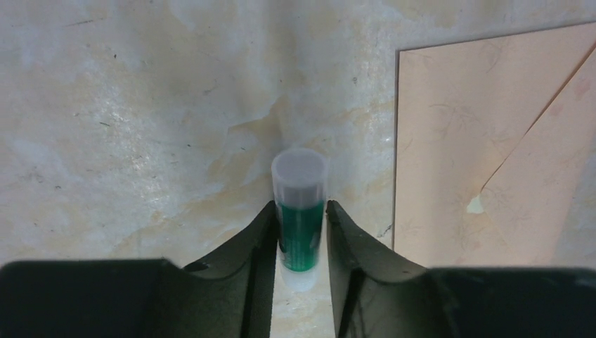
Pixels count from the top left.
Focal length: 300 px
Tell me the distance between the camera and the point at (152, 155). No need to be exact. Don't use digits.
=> one hundred thirty-two millimetres
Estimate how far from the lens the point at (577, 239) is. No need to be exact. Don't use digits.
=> two hundred one millimetres
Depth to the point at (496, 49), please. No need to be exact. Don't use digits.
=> one hundred thirty-five millimetres
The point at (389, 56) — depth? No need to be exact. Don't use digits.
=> one hundred twenty-nine millimetres
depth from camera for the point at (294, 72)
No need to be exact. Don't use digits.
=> one hundred twenty-six millimetres
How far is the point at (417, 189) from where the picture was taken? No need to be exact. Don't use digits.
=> one hundred sixty-one millimetres
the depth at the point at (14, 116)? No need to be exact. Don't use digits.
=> one hundred seventeen millimetres
